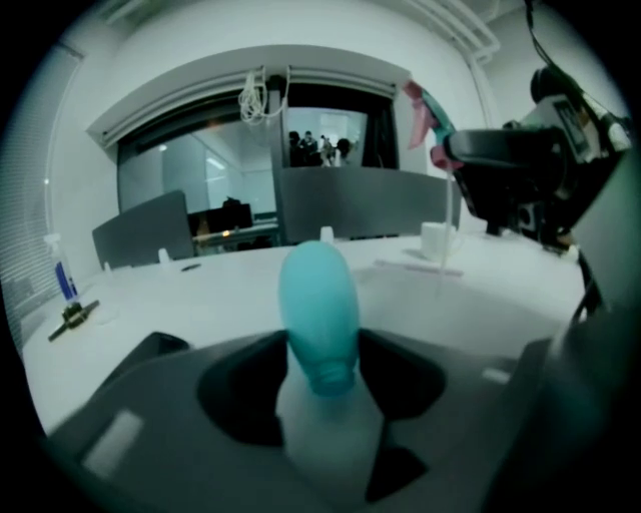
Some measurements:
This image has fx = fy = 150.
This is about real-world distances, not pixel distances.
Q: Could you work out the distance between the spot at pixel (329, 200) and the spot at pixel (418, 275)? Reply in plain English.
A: distance from the spot at pixel (329, 200) to the spot at pixel (418, 275) is roughly 339mm
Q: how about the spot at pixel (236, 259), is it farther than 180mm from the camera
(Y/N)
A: Y
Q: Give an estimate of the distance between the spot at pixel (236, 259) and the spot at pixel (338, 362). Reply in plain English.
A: From the spot at pixel (236, 259) to the spot at pixel (338, 362) it is 437mm.
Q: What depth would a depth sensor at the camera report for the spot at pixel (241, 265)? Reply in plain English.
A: The depth of the spot at pixel (241, 265) is 367mm.
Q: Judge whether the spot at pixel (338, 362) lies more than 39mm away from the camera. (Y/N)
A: Y
